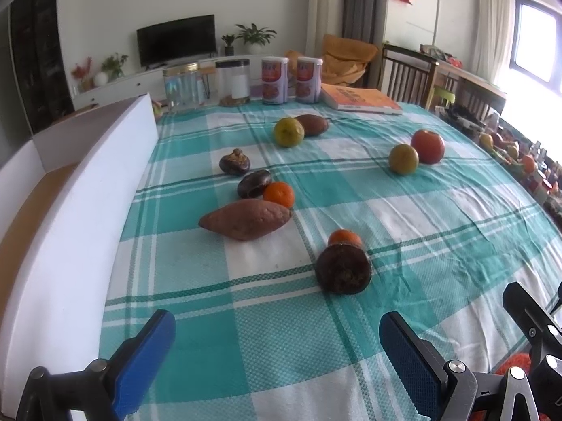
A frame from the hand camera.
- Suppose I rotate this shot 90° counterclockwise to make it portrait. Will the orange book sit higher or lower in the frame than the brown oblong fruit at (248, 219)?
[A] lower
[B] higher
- [B] higher
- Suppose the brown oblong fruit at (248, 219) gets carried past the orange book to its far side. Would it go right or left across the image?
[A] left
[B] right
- [B] right
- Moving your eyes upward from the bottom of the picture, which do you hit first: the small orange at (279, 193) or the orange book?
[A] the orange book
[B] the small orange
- [B] the small orange
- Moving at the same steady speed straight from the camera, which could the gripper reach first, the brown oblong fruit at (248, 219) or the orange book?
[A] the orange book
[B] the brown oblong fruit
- [B] the brown oblong fruit
